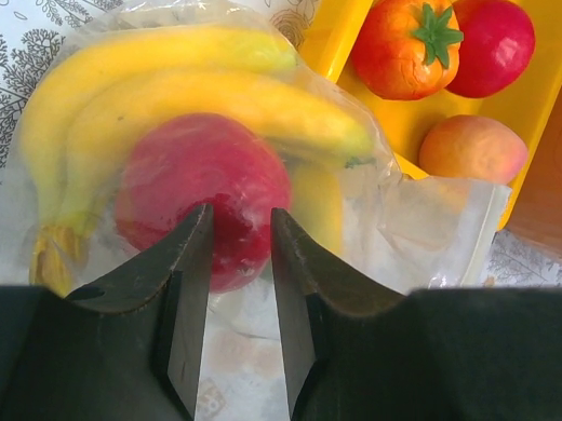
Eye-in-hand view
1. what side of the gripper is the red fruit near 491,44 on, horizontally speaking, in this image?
right
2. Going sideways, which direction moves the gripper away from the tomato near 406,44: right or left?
left
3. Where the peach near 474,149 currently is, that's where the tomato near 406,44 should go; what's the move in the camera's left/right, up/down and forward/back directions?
0.076 m to the right / 0.066 m down / 0.057 m forward
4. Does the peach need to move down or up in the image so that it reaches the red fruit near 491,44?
up
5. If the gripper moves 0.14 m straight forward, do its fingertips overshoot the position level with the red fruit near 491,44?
no
